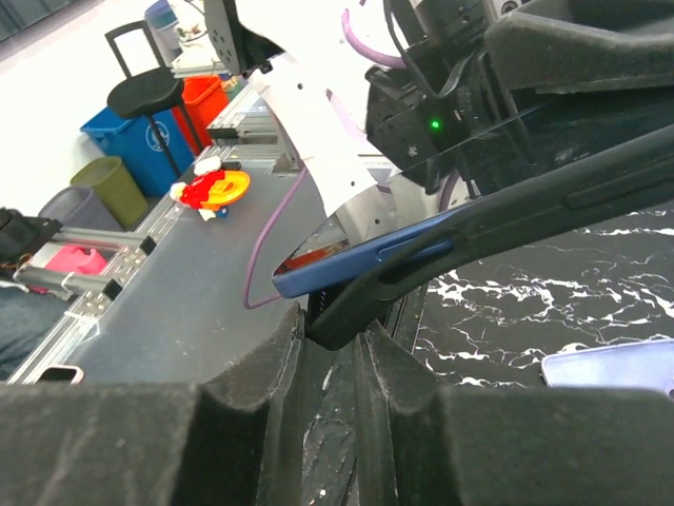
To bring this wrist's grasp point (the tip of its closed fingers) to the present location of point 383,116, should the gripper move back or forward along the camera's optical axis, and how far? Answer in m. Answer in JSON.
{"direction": "forward", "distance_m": 0.133}

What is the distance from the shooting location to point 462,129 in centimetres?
24.4

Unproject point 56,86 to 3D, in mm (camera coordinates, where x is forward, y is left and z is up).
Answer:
(2029, 1399, 846)

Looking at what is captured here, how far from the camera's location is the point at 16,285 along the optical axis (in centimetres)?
84.8

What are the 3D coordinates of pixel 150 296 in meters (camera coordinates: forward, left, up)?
(0.710, 0.324, -0.068)

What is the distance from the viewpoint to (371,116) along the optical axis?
295 mm

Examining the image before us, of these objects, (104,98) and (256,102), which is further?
(104,98)

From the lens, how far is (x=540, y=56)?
0.352 feet

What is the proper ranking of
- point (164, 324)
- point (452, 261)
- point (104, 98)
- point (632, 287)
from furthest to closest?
point (104, 98) → point (164, 324) → point (632, 287) → point (452, 261)

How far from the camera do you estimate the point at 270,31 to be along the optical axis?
0.349 meters

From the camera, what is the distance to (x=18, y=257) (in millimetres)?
826

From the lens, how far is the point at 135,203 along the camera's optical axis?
7.370ft

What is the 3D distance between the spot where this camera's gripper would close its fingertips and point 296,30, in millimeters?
262

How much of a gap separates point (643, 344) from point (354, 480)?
35.1 centimetres

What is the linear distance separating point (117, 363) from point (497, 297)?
0.565m

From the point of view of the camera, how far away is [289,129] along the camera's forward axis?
45.5 cm

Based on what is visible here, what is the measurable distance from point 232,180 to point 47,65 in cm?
184.7

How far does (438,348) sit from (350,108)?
325mm

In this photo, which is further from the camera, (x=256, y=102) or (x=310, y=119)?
(x=256, y=102)

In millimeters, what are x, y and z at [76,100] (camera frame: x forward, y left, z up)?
(2130, 1363, 816)

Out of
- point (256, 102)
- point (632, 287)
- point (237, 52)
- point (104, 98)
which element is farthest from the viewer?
point (104, 98)

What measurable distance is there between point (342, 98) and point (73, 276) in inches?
26.83

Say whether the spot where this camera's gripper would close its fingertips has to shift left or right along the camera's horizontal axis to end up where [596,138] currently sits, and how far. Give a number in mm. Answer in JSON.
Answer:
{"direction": "right", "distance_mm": 66}

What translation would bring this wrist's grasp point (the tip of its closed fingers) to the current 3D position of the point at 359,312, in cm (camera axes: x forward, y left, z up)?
(-4.3, -0.7, 0.6)

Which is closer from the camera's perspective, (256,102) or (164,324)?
(164,324)

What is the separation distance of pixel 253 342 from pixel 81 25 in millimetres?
2312

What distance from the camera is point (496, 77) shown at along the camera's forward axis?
13.6 cm
